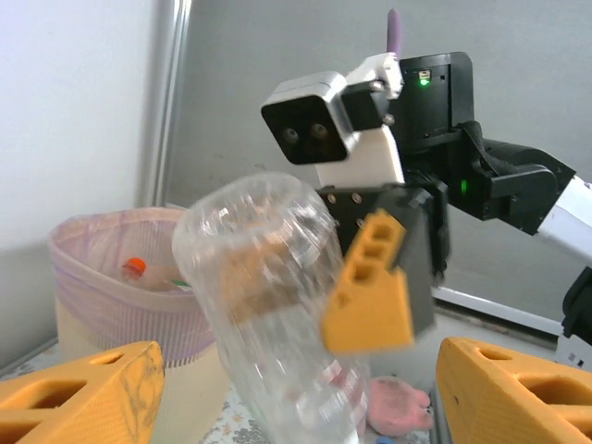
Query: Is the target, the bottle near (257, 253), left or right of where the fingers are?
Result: left
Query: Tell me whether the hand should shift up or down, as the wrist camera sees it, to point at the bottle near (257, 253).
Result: up
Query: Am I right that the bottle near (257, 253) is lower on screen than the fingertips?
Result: no
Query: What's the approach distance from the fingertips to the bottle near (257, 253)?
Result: about 3.4 centimetres
